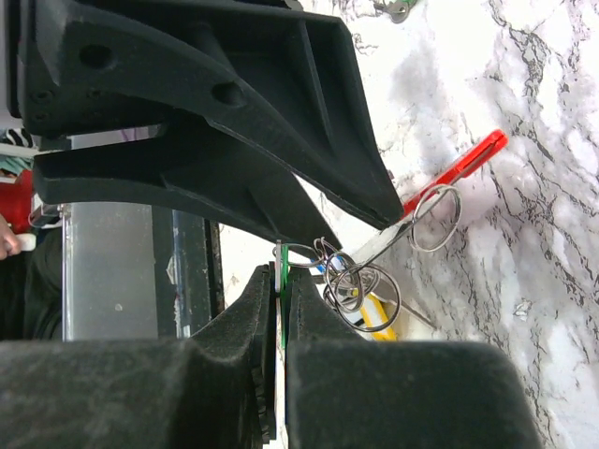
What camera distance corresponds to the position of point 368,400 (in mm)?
30

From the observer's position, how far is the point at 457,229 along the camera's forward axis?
0.726 feet

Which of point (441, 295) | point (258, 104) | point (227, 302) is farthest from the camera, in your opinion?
point (227, 302)

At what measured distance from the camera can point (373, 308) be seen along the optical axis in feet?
0.745

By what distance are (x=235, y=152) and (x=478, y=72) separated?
0.513ft

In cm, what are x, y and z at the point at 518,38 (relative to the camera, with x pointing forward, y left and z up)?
(20.2, -12.1, 10.5)

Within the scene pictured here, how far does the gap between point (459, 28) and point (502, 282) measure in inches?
6.17

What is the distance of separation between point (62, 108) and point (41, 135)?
1.4cm

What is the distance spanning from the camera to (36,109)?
0.358 feet

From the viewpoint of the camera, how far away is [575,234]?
0.181m

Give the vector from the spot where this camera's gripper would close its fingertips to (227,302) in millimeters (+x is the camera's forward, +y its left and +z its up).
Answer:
(231, 71, -59)

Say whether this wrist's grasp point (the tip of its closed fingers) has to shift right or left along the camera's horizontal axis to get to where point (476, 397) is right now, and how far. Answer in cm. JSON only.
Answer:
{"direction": "right", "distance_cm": 2.0}

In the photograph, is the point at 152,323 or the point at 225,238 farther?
the point at 152,323

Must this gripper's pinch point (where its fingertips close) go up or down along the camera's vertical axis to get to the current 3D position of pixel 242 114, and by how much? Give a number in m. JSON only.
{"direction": "up", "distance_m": 0.053}

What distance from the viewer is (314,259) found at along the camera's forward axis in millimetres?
172

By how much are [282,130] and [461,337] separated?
0.173m

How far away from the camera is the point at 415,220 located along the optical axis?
19.9 centimetres

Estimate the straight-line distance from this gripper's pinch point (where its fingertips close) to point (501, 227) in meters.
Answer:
0.131

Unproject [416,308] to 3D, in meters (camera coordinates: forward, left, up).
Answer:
(0.237, -0.073, -0.052)

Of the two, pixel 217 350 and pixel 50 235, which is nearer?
pixel 217 350

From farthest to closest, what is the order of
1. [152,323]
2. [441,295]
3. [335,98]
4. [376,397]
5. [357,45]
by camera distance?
[152,323], [357,45], [441,295], [335,98], [376,397]

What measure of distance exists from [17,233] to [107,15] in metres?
1.165

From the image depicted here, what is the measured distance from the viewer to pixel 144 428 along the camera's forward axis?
0.033 meters

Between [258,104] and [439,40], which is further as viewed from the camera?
[439,40]

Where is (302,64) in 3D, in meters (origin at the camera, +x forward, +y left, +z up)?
(0.127, 0.000, 0.057)

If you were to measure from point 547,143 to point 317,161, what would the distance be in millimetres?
144

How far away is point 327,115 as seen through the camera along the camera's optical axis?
129 mm
